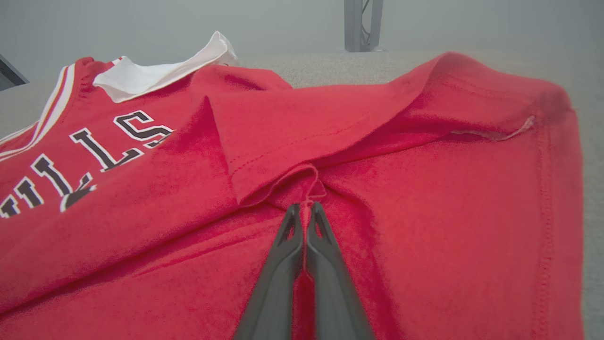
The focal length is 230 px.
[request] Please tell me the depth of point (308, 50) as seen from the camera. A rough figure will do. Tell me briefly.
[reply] Maybe 49 centimetres.
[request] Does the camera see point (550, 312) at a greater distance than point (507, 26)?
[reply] no
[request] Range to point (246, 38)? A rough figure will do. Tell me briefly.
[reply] Maybe 50 centimetres.
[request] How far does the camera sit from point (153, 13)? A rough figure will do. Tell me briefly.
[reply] Depth: 48 centimetres.
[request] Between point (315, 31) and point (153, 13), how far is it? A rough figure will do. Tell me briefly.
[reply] Best guess: 35 centimetres.
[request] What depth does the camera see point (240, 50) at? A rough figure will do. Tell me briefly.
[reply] Close to 52 centimetres.
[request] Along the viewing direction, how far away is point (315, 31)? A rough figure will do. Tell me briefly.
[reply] 46 centimetres or so.
